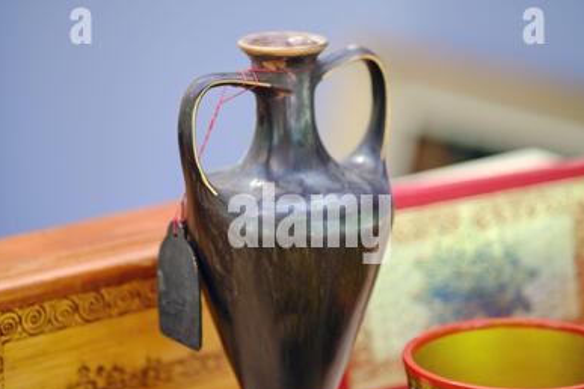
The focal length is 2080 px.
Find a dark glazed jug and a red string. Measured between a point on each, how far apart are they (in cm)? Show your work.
Dark glazed jug: pixel (281, 279), depth ≈ 126.8 cm
Red string: pixel (212, 127), depth ≈ 133.3 cm
Difference in the image plane ≈ 10.7 cm
Depth difference = 133.3 − 126.8 = 6.5 cm
Total distance = √(difference in the image plane² + depth difference²) = √(10.7² + 6.5²) = 12.5 cm
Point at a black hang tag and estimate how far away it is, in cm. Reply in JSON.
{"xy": [178, 288], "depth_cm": 130.9}
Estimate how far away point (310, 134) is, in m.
1.30
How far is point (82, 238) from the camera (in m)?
1.43
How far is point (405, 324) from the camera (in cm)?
148.9
